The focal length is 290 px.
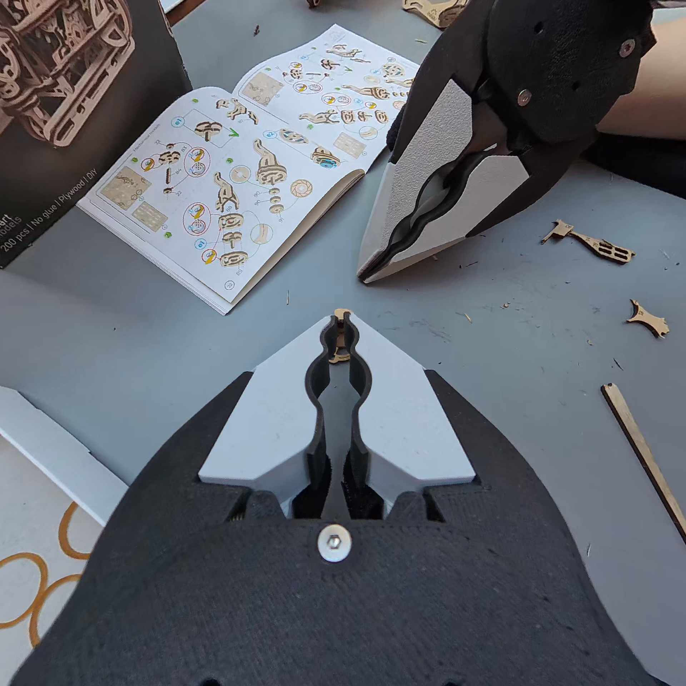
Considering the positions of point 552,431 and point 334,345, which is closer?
point 334,345

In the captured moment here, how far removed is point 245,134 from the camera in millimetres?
207

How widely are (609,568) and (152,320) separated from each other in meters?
0.28

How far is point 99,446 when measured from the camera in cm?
14.8

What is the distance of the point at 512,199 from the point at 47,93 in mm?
265

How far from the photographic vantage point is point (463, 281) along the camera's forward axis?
195 millimetres

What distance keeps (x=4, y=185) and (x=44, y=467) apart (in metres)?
0.16

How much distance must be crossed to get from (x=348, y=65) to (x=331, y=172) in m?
0.16

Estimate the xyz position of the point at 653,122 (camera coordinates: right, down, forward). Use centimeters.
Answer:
(23.6, -16.7, 21.9)

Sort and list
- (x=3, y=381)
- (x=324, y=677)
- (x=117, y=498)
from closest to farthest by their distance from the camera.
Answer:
(x=324, y=677) → (x=117, y=498) → (x=3, y=381)

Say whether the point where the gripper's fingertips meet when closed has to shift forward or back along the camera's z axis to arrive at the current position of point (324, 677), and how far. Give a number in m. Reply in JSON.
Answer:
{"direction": "back", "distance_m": 0.115}

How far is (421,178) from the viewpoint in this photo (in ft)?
0.49

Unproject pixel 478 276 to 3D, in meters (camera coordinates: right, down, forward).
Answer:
(0.093, -0.046, 0.197)

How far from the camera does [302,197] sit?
193 millimetres

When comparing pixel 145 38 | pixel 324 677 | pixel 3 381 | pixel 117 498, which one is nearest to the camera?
pixel 324 677

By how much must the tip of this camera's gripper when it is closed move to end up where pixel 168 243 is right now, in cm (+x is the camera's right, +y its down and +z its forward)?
(-11.4, -5.1, 3.6)

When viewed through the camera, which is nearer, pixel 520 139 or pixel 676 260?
pixel 520 139

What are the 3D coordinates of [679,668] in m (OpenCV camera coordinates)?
(0.150, 0.146, 0.129)

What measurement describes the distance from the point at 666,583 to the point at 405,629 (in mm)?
194

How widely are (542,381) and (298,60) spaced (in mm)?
334

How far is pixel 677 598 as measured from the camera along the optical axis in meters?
0.14

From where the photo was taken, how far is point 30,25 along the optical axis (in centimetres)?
14.5

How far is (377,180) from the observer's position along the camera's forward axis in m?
0.22

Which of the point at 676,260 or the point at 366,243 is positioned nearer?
the point at 366,243

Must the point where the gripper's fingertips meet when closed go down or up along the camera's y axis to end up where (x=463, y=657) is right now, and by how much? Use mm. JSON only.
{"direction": "down", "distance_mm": 57}

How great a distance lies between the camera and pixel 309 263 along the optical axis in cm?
19.4

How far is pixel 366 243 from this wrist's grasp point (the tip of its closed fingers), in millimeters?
53
